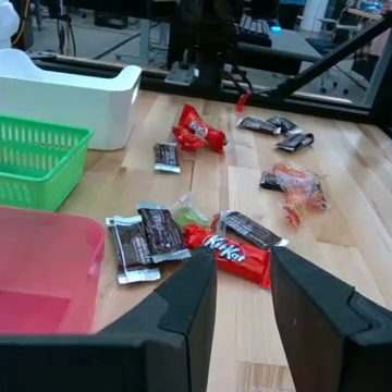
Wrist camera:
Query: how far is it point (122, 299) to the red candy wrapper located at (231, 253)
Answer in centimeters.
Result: Around 9 centimeters.
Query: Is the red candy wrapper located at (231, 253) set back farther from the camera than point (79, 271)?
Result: yes
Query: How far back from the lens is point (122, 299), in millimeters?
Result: It's roughly 260 millimeters from the lens.
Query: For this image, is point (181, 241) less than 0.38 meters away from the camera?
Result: yes
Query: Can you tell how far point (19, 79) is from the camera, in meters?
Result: I'd say 0.40 meters.
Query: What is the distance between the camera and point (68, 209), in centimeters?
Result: It's 34 centimeters away.
